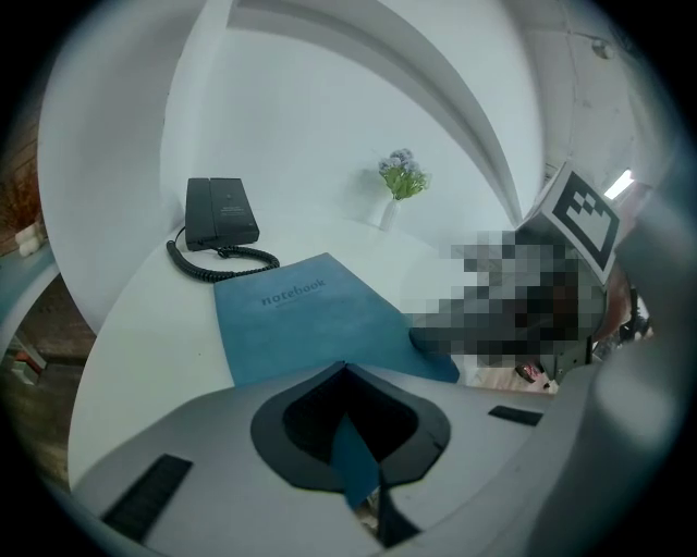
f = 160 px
Guess how far the black phone seen at [221, 213] is from the lens.

22.8cm

Along the viewing direction, how far away is pixel [222, 337]?

11.0cm

Give the depth of pixel [459, 321] relative to the camera.

9.7cm

how far away is the black phone seen at [221, 213] from pixel [459, 321]

34.7cm

How far away does pixel [296, 233] sit from the point where this was shot?

35.2cm

Depth of pixel [419, 139] minus depth of pixel [354, 292]?

36.8cm

How far from the camera would you say pixel [300, 189] is?

47.3cm

